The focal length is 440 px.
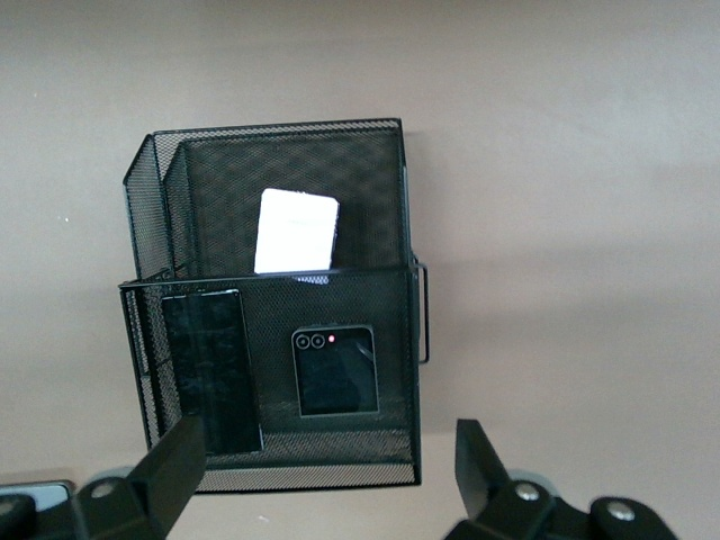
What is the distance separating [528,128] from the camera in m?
0.480

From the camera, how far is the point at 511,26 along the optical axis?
0.462 metres

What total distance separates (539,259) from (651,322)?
15.9 cm

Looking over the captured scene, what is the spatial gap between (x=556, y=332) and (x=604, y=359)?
0.070 m

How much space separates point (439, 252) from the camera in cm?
50.6

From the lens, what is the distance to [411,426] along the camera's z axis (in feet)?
1.338

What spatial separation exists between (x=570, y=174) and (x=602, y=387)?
0.262m

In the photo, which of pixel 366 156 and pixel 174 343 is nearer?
pixel 174 343

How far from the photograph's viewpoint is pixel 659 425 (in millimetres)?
537

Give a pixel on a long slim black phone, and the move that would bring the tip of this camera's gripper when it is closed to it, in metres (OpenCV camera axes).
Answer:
[210, 368], offset (-0.126, 0.027, 0.226)

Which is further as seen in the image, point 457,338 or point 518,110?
point 457,338

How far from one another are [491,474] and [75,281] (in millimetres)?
557

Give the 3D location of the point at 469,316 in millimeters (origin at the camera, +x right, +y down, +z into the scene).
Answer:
(127, 54, 518)

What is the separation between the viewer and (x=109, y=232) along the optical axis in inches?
20.04

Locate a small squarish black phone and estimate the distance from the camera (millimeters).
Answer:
(334, 370), 387 millimeters

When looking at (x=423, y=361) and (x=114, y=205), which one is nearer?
(x=423, y=361)

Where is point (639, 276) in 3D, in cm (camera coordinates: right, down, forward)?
(32.4, 0.5, 50.6)

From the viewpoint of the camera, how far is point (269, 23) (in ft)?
1.532

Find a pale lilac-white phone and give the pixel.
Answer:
(295, 231)

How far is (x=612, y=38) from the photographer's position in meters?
0.462
